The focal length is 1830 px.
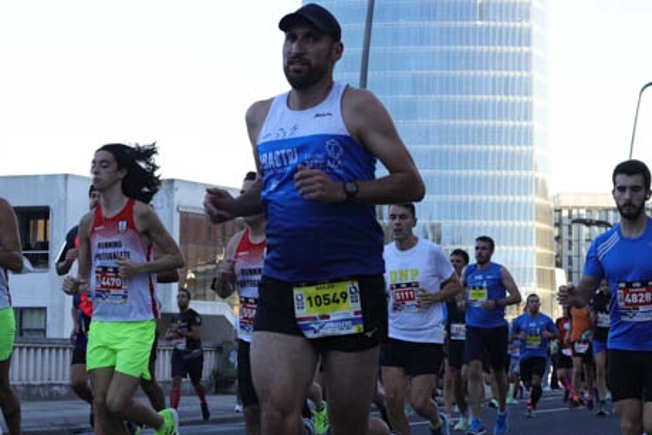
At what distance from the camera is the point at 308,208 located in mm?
6530

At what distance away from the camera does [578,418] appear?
2571 centimetres

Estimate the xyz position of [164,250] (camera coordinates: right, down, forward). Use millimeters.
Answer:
(-994, 205, 11235)

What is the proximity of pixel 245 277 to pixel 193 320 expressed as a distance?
42.6 feet

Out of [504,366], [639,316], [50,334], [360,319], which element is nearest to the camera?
[360,319]

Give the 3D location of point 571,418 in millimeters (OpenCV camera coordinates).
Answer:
(3457, 2825, 25804)

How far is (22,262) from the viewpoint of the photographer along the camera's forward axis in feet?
37.7

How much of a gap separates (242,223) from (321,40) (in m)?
7.83

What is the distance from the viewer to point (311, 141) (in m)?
6.59

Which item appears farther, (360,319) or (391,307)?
(391,307)

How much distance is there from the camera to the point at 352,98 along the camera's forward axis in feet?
21.7

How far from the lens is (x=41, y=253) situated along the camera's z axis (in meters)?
65.0

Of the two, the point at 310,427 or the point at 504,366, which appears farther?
the point at 504,366

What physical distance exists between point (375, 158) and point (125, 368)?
4674mm

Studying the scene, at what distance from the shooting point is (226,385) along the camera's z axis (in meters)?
38.7

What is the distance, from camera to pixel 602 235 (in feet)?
35.1

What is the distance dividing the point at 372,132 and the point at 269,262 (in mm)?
602

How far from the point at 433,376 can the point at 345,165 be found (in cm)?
856

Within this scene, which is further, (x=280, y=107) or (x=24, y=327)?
(x=24, y=327)

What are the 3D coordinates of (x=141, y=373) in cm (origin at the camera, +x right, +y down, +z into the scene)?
(-112, 94, 1111)

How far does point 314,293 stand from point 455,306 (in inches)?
643

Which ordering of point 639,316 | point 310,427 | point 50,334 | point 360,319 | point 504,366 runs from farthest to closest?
point 50,334
point 504,366
point 310,427
point 639,316
point 360,319

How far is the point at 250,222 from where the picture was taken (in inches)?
497
